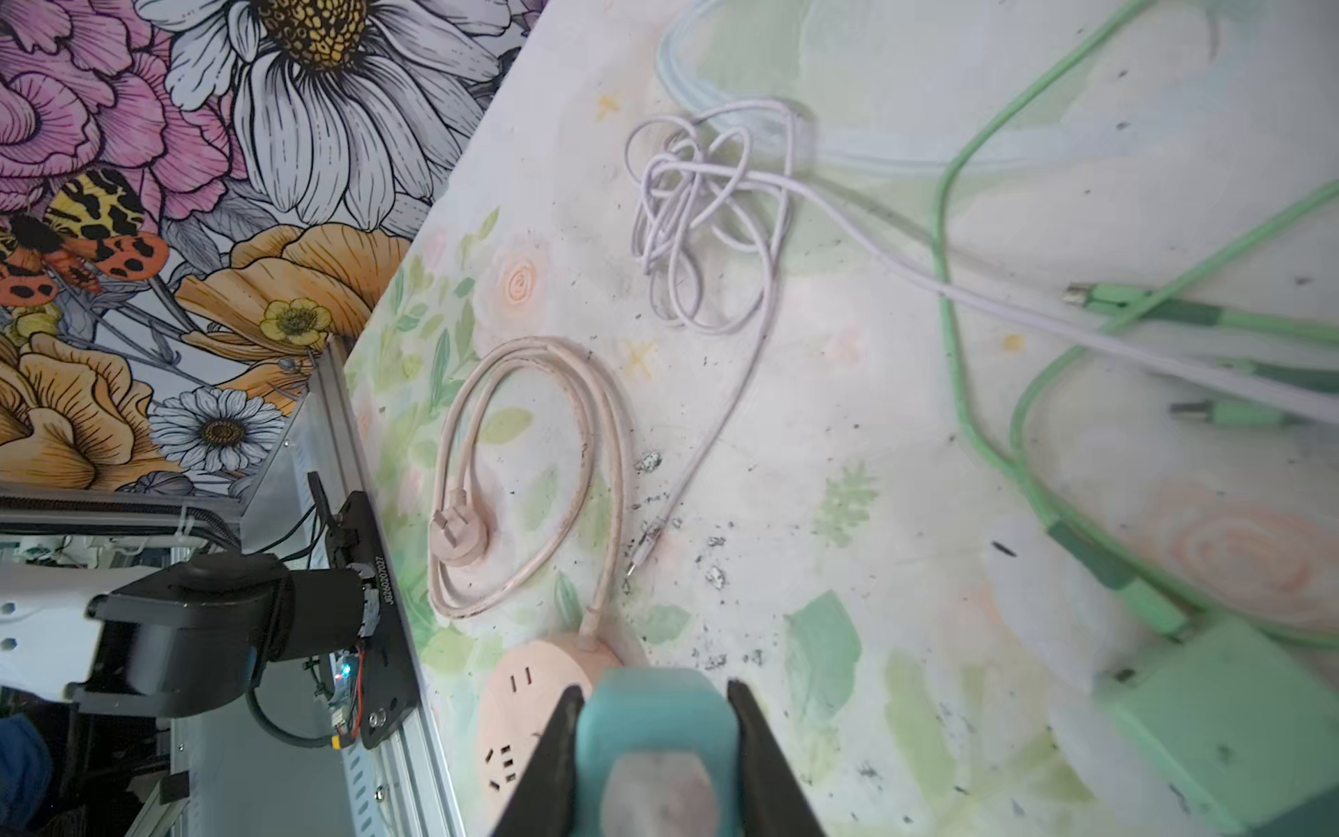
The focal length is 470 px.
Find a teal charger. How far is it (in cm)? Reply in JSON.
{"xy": [653, 710], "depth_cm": 7.5}
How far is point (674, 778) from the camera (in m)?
0.068
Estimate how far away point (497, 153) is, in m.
0.406
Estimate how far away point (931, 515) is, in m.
0.182
